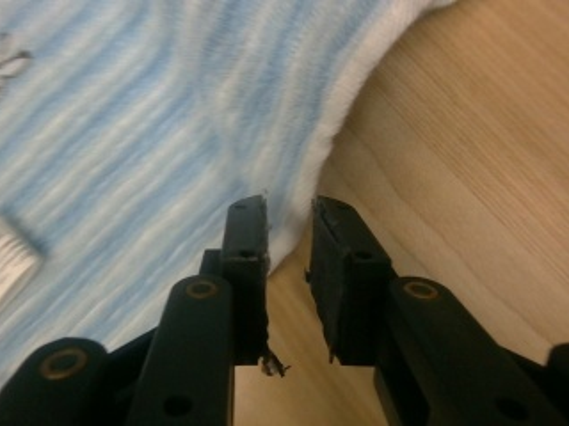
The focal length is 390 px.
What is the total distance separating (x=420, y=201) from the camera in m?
0.14

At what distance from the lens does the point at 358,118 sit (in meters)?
0.14

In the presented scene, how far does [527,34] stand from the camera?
14.9 cm

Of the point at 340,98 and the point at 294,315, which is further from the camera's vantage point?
the point at 294,315

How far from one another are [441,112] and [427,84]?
0.01 m

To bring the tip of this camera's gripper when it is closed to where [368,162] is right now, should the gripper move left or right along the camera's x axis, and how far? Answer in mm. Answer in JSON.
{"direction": "right", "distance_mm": 31}

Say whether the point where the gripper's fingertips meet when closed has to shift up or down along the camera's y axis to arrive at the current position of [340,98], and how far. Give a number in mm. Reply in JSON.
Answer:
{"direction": "up", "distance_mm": 39}

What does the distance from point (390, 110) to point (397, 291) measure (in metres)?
0.09

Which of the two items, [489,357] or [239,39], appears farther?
[239,39]

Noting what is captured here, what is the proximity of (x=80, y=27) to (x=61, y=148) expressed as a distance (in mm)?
49

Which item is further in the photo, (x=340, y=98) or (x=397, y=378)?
(x=340, y=98)

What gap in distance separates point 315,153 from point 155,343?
7.2 cm

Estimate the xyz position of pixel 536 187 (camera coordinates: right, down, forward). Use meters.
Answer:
(0.087, -0.009, 0.142)

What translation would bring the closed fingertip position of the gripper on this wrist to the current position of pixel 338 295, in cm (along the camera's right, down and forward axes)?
(1.2, 1.1, -3.2)

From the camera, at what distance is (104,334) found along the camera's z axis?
13.1 cm

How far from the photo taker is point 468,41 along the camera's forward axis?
0.15 metres

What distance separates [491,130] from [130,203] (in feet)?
0.43

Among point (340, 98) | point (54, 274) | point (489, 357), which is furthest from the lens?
point (54, 274)

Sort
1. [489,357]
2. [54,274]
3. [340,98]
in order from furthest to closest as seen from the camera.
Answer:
[54,274] > [340,98] > [489,357]

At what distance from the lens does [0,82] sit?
5.55 inches

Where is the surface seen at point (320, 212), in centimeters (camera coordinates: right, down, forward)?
(0.9, 0.0, 9.8)

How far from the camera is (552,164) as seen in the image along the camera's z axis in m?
0.14

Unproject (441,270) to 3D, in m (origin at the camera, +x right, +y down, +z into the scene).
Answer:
(0.053, 0.020, 0.137)

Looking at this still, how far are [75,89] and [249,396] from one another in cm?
13.0

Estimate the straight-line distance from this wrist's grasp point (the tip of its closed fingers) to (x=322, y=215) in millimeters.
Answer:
20

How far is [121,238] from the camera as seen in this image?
0.444ft

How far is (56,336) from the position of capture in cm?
13.1
